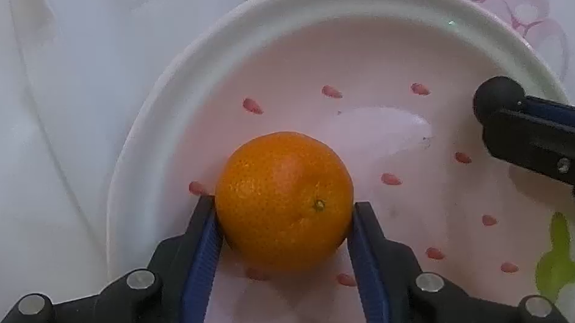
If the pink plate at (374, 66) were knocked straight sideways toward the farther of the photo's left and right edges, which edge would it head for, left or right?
left
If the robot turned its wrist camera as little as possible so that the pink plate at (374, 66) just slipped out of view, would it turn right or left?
left
